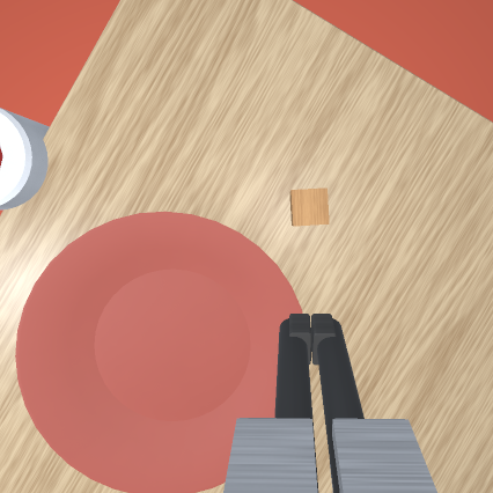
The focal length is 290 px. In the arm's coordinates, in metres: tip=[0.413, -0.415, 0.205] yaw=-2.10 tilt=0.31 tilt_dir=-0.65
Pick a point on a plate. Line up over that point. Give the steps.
Plate: pixel (152, 350)
Spot straight below the gripper: (295, 273)
Gap right in the picture ≈ -0.132 m
Gap up in the picture ≈ -0.070 m
Picture right, in the arm's axes = (cos(yaw), sin(yaw)) = (cos(-2.10), sin(-2.10)) = (-0.505, -0.863)
Picture up, in the arm's axes = (-sin(yaw), cos(yaw)) = (0.863, -0.505)
Move = gap right × picture right + gap up × picture up = -0.132 × (-0.505, -0.863) + (-0.070) × (0.863, -0.505) = (0.006, 0.149) m
New position = tip + move = (0.413, -0.415) + (0.006, 0.149) = (0.419, -0.266) m
Distance to move = √(0.006² + 0.149²) = 0.149 m
Lined up to begin with (within 0.02 m)? 0.149 ≥ 0.02, so no
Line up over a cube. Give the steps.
Cube: pixel (309, 206)
Spot straight below the gripper: (295, 273)
Gap right in the picture ≈ 0.010 m
Gap up in the picture ≈ 0.062 m
Picture right, in the arm's axes = (cos(yaw), sin(yaw)) = (cos(-2.10), sin(-2.10)) = (-0.505, -0.863)
Picture up, in the arm's axes = (-sin(yaw), cos(yaw)) = (0.863, -0.505)
Move = gap right × picture right + gap up × picture up = 0.010 × (-0.505, -0.863) + 0.062 × (0.863, -0.505) = (0.048, -0.040) m
New position = tip + move = (0.413, -0.415) + (0.048, -0.040) = (0.461, -0.455) m
Distance to move = √(0.048² + (-0.040)²) = 0.062 m
Lined up to begin with (within 0.02 m)? 0.062 ≥ 0.02, so no
